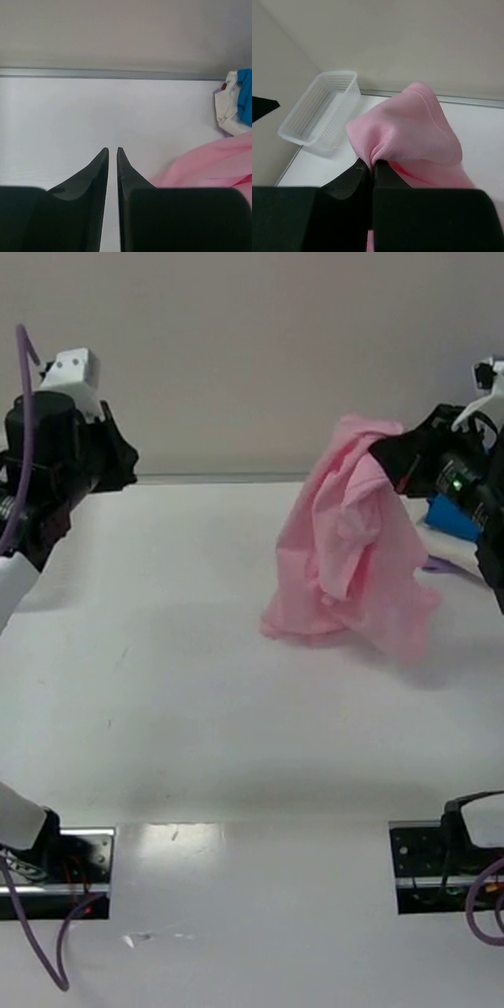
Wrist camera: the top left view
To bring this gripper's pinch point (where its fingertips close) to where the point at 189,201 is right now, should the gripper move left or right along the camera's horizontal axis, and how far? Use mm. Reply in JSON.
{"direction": "right", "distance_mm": 21}

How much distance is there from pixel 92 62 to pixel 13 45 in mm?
207

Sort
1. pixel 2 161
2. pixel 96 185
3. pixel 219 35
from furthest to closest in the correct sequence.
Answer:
pixel 219 35 → pixel 2 161 → pixel 96 185

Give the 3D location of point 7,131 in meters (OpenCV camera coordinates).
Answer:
(-0.281, 0.012, 0.479)

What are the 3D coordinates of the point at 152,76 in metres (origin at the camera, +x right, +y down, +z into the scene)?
(0.088, -0.162, 0.679)

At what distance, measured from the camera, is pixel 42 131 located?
0.504 meters

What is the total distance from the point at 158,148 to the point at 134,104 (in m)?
0.149

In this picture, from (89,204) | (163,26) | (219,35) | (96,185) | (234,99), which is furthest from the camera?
(234,99)

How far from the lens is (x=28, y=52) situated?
1.676 ft

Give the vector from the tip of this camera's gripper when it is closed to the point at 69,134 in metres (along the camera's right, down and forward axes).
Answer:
(-0.134, 0.005, 0.372)

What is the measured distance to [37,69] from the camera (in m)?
0.564

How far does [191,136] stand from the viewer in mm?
633

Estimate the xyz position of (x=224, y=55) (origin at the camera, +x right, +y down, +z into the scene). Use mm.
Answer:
(321, -230, 679)

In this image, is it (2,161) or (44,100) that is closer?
(2,161)

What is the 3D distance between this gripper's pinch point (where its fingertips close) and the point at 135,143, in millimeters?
422

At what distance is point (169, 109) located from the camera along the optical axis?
0.647 meters

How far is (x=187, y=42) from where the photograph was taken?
585 millimetres

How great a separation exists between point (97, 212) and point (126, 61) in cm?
58.9

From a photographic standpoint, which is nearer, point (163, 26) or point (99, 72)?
point (163, 26)

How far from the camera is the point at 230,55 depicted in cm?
68.6

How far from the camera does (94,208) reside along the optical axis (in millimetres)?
70

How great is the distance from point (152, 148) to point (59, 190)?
1.687ft

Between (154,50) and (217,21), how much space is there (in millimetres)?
175

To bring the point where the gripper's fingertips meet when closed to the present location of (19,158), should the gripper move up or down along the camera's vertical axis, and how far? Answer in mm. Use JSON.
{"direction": "down", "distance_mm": 58}

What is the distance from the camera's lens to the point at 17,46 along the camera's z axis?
0.488m

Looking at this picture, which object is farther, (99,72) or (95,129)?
(99,72)

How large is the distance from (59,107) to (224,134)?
51.9cm
